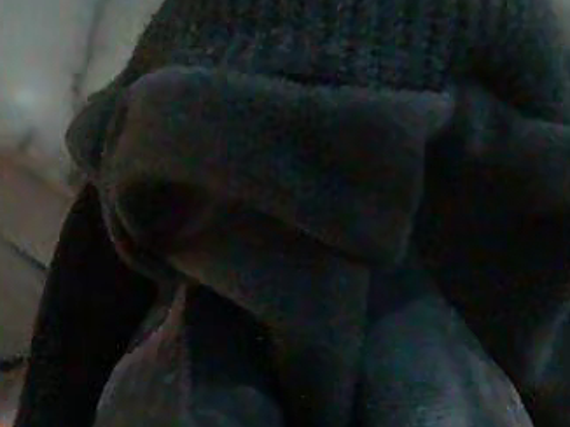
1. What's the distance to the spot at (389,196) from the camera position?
2.5 inches
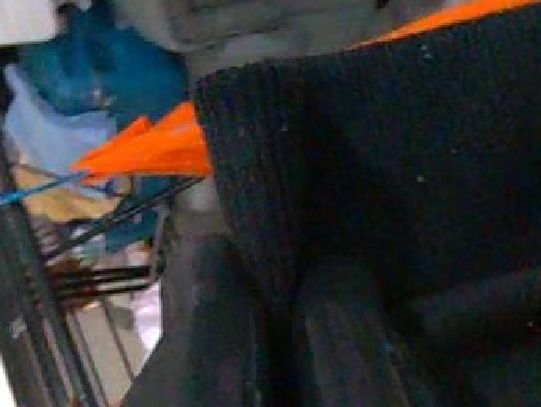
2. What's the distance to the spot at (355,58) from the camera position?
3.6 inches
